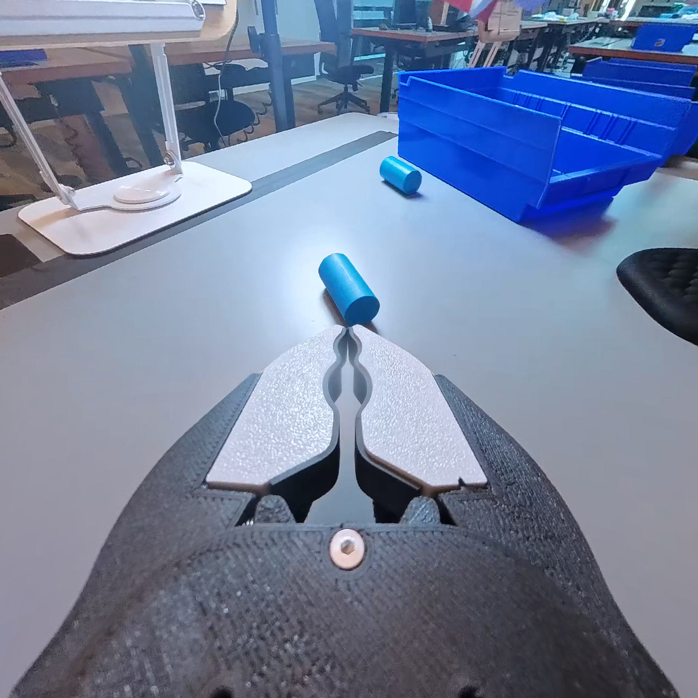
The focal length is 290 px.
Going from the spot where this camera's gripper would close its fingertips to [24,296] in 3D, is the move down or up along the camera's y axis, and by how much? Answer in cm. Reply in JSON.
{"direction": "up", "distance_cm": 3.6}

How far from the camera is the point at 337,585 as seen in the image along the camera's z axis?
45 millimetres

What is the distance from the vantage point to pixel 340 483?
0.156m

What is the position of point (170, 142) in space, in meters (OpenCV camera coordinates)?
(-0.231, -0.267, 0.380)

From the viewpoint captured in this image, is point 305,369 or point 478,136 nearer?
point 305,369

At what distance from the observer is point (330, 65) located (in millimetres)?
3205

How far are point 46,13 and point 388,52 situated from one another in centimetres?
355.6

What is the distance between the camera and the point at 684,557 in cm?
13.8

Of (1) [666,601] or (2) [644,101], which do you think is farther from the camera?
(2) [644,101]

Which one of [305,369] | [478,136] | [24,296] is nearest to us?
[305,369]

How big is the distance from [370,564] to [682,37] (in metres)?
3.282

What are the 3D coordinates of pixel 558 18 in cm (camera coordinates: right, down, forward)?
(310.8, -489.4, 433.5)

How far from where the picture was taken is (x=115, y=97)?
62.83 inches

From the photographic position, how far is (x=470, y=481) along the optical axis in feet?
0.213

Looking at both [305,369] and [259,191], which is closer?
[305,369]

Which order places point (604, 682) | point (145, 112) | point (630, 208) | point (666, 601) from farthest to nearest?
point (145, 112) > point (630, 208) > point (666, 601) > point (604, 682)

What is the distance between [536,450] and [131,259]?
37.0 centimetres

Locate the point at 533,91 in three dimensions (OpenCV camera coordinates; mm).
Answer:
(288, -403, 459)

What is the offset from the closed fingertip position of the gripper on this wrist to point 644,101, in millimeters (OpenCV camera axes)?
(357, -289, 209)

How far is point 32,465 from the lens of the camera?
0.159 metres

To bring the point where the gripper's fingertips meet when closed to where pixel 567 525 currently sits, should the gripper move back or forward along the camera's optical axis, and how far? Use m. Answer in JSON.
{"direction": "back", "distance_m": 0.087}

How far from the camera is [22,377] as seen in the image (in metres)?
0.195

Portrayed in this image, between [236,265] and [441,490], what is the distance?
277mm

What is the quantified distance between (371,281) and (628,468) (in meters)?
0.216

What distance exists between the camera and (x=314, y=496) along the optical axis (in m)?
0.075

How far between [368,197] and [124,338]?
1.057 ft

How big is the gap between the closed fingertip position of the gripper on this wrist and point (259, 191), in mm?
343
